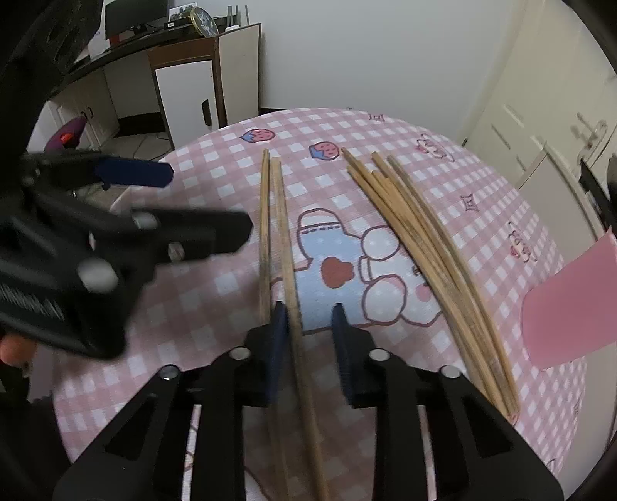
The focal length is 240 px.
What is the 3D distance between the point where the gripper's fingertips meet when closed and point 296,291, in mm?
16

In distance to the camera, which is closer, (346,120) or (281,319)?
(281,319)

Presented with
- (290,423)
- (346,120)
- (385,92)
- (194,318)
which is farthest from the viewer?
(385,92)

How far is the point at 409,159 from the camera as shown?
0.21m

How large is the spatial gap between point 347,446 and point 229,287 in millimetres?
110

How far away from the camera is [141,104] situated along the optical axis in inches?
47.48

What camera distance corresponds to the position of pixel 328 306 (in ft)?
0.43

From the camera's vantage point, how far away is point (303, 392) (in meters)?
0.10

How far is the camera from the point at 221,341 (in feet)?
0.37

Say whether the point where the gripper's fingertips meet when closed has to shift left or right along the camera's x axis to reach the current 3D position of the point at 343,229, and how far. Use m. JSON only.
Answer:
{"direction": "right", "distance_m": 0.023}

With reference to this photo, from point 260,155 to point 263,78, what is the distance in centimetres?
136.1

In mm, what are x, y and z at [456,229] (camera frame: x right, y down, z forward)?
(125, -19, 172)

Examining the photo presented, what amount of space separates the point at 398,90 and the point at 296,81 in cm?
60.9

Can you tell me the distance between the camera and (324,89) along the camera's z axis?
118.0 cm

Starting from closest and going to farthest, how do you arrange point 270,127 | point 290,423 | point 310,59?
1. point 290,423
2. point 270,127
3. point 310,59

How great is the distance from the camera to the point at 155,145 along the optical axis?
1.28 metres

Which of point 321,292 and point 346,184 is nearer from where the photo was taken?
point 321,292

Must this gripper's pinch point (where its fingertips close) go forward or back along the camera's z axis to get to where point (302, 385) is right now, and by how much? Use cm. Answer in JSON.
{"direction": "back", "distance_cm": 2.3}

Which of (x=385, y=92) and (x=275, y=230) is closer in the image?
(x=275, y=230)

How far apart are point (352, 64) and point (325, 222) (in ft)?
4.46

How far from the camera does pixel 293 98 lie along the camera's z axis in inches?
49.12

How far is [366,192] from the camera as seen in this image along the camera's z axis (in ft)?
0.58

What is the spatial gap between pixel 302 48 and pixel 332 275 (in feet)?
4.59

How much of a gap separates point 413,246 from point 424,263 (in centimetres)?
1.4

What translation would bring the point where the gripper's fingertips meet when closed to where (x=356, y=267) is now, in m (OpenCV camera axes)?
(0.029, -0.027, 0.015)

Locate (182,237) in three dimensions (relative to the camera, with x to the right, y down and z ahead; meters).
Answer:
(-0.036, -0.004, 0.062)

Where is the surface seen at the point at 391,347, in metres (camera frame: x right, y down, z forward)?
(0.047, 0.054, 0.121)
